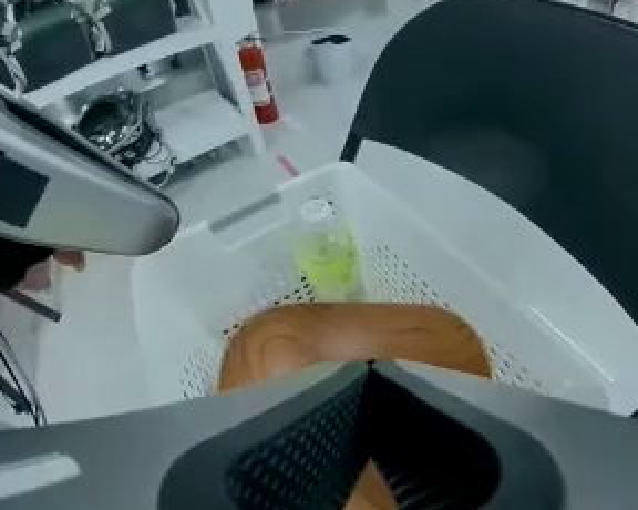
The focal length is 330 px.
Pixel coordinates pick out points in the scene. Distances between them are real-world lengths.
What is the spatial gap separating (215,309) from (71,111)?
153.2 centimetres

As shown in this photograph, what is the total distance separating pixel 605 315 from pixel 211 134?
1.493 m

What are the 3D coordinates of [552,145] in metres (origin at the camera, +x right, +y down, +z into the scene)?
(0.185, -0.082, 0.216)

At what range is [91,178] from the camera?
11.1cm

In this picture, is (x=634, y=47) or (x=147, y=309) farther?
(x=147, y=309)

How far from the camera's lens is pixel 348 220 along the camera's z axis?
405 mm

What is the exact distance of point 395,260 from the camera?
362 millimetres

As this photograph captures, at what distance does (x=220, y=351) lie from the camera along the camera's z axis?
439 mm

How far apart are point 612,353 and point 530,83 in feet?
0.766

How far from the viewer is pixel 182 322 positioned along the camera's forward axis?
363 millimetres

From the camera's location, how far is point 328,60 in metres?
1.764

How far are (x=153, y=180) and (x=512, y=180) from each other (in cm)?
138.2

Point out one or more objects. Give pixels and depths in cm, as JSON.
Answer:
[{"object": "round brown wooden dish", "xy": [351, 344], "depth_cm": 34.6}, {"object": "white perforated plastic basket", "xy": [552, 280], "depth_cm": 25.3}]

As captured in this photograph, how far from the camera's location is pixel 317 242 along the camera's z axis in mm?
313

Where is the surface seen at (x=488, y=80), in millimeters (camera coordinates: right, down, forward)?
(150, -153, 246)

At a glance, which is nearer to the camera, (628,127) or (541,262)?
(628,127)

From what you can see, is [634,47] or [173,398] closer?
[634,47]

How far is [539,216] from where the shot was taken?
0.248 m
